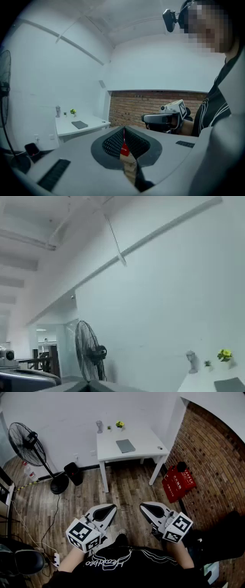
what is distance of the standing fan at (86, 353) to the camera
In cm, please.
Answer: 127 centimeters.
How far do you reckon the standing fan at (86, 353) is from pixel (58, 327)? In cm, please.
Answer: 214 centimeters.
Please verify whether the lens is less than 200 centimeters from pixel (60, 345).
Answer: No.
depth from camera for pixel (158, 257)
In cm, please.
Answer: 140 centimeters.
